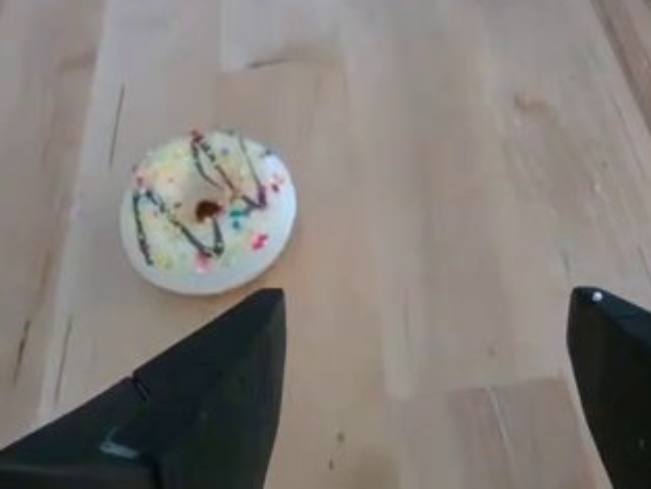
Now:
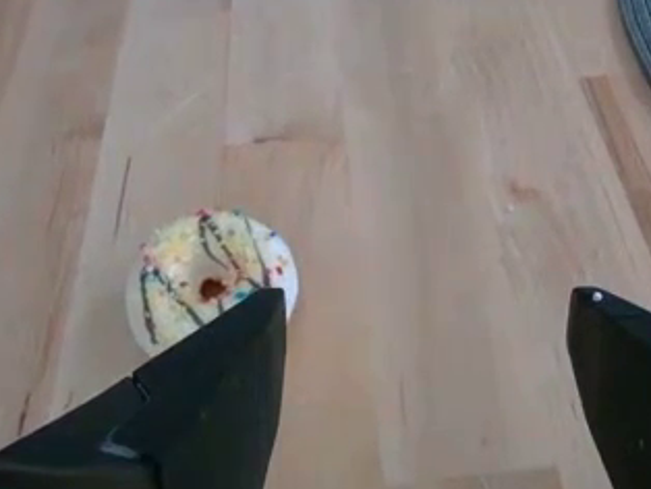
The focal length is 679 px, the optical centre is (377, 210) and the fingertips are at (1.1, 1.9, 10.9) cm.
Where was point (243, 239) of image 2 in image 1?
[237, 158]
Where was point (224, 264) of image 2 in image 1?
[219, 184]
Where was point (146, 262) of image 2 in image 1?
[138, 184]
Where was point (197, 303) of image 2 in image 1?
[192, 223]
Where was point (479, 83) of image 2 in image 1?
out of view
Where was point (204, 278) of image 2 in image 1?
[198, 200]
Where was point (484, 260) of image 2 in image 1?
[488, 173]
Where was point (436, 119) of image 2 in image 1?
[437, 36]
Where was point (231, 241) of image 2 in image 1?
[225, 161]
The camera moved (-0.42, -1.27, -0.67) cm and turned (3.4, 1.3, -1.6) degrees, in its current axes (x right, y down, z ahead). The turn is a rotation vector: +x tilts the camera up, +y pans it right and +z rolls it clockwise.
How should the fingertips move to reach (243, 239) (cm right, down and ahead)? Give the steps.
Same point in image 1: (237, 158)
Lens distortion: small
Corrected for the turn = (237, 158) rotated by (-3.4, -1.3, 1.6) degrees = (222, 194)
Shift in y = 194 - 239 = -45 px
Pixels from centre = 194 - 210 = -16 px
Depth = (focal length * move down - pixels from centre * move ahead) / shift = (679 * (-1.27) - (-16) * (-0.67)) / (-45) = (-862.33 - 10.72) / (-45) = -873.05 / (-45) = 19.4 cm
Right of the camera = (x - centre x) * depth / focal length = (243 - 377) * 19.4 / 679 = -3.8 cm
Down from the camera = (y - centre y) * depth / focal length = (239 - 210) * 19.4 / 679 = 0.8 cm
Offset = (right, down, depth) - fingertips = (-3.8, 0.8, 19.4) - (1.1, 1.9, 10.9) = (-4.9, -1.1, 8.5) cm
Between the fingers? no
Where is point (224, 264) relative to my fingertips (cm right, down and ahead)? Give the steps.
Same point in image 1: (219, 184)
Lens distortion: small
Corrected for the turn = (219, 184) rotated by (-3.4, -1.3, 1.6) degrees = (203, 220)
Shift in y = 220 - 264 = -44 px
Pixels from centre = 220 - 210 = 10 px
Depth = (focal length * move down - pixels from centre * move ahead) / shift = (679 * (-1.27) - 10 * (-0.67)) / (-44) = (-862.33 - (-6.7)) / (-44) = -855.63 / (-44) = 19.4 cm
Right of the camera = (x - centre x) * depth / focal length = (224 - 377) * 19.4 / 679 = -4.4 cm
Down from the camera = (y - centre y) * depth / focal length = (264 - 210) * 19.4 / 679 = 1.5 cm
Offset = (right, down, depth) - fingertips = (-4.4, 1.5, 19.4) - (1.1, 1.9, 10.9) = (-5.5, -0.4, 8.5) cm
Between the fingers? no
